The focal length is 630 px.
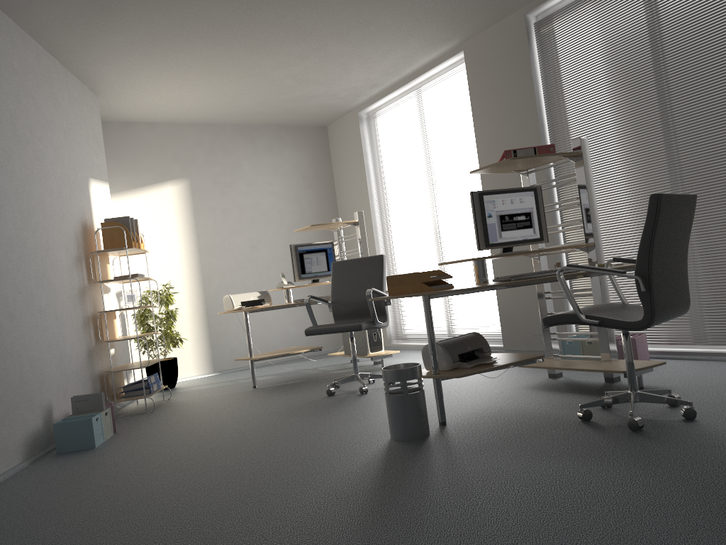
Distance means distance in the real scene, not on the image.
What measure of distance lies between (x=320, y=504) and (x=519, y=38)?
4.47 meters

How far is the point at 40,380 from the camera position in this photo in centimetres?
415

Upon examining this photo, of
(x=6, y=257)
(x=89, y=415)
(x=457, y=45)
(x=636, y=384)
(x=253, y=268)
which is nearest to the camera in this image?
(x=636, y=384)

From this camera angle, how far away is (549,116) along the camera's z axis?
535 centimetres

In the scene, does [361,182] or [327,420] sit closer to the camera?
[327,420]

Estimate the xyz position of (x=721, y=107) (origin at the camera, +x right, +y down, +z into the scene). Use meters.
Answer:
(2.36, -1.08, 4.14)

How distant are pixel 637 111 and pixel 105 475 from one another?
4283mm

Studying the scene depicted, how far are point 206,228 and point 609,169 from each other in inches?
180

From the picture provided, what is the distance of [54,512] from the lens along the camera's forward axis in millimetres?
2777

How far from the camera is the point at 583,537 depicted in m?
1.84

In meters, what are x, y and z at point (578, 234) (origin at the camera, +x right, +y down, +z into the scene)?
(1.79, -0.31, 5.20)

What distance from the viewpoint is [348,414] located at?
4.05 meters

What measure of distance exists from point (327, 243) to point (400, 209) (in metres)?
1.26

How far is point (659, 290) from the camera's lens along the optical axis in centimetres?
284

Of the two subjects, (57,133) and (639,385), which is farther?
(57,133)

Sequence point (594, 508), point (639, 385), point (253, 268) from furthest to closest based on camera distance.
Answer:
point (253, 268) > point (639, 385) > point (594, 508)

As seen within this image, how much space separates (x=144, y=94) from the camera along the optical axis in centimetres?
629

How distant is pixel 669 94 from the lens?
4426mm

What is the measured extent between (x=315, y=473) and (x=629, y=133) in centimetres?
351

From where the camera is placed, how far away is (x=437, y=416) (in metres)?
3.68

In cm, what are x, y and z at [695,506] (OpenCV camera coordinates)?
(104, 73, 196)

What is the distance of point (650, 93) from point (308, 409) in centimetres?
334

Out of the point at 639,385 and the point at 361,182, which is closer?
the point at 639,385
